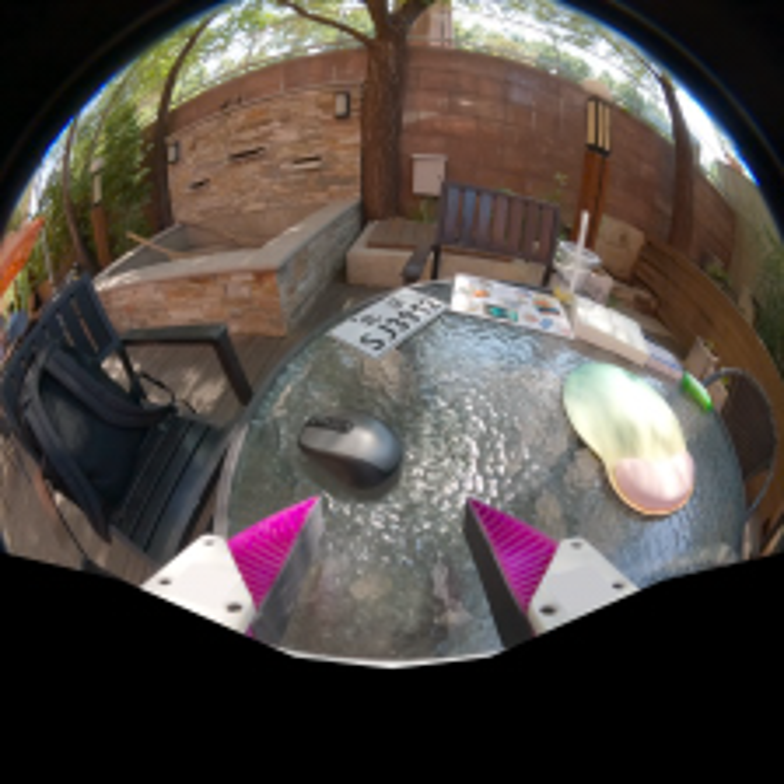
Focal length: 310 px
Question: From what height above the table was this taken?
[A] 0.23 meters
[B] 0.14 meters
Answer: A

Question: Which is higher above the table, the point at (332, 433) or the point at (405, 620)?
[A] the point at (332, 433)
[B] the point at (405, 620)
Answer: A

